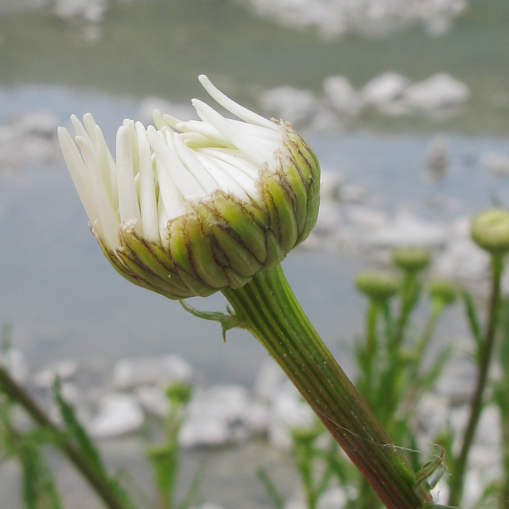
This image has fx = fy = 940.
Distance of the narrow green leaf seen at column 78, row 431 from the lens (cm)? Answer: 15.7cm.
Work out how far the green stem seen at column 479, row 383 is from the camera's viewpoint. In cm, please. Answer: 14.8cm.
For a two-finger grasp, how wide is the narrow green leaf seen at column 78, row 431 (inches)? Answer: 0.1in.
